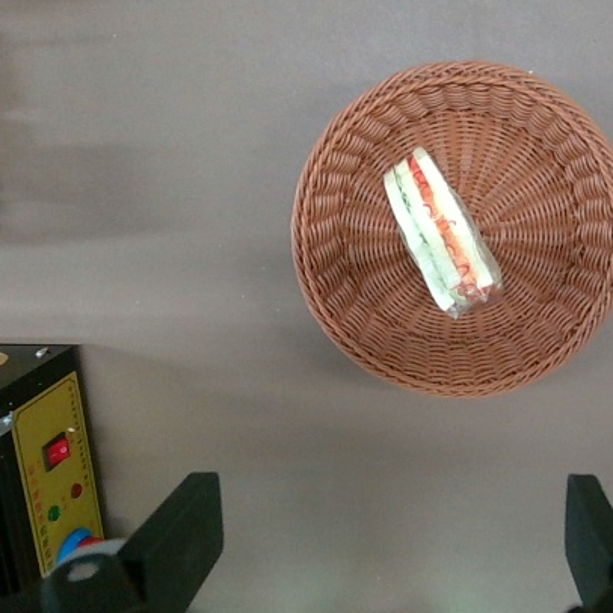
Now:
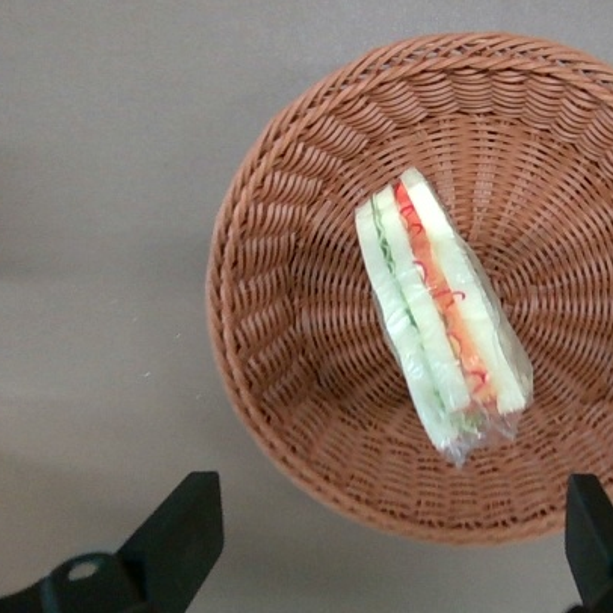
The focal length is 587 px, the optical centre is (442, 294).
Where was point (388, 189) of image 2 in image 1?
[405, 161]
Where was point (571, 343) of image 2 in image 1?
[529, 261]
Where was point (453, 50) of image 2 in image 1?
[443, 72]
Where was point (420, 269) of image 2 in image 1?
[427, 209]
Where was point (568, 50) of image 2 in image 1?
[514, 70]
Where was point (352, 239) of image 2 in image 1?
[382, 195]
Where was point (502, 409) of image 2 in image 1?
[480, 286]
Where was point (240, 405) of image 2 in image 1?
[314, 306]
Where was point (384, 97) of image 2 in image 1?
[400, 102]
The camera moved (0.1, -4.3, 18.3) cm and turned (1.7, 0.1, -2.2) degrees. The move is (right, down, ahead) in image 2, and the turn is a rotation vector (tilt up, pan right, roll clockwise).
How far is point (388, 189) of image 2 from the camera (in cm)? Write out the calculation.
Match in image 1: (405, 161)
Lens distortion: small
With the camera's turn undone = (405, 161) rotated by (-1.7, -0.1, 2.2) degrees = (409, 178)
Shift in x = 409 - 388 = 21 px
Pixels from centre = 409 - 442 = -33 px
Depth = (focal length × move right - pixels from centre × move ahead) / shift = (587 × 0.1 - (-33) × 18.3) / 21 = (58.7 - (-603.9)) / 21 = 662.6 / 21 = 31.6 cm
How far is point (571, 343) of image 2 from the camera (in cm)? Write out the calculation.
Match in image 1: (529, 261)
Lens distortion: small
With the camera's turn undone = (529, 261) rotated by (-1.7, -0.1, 2.2) degrees = (529, 282)
Shift in y = 282 - 343 = -61 px
Pixels from centre = 282 - 294 = -12 px
Depth = (focal length × move down - pixels from centre × move ahead) / shift = (587 × (-4.3) - (-12) × 18.3) / (-61) = (-2524.1 - (-219.6)) / (-61) = -2304.5 / (-61) = 37.8 cm
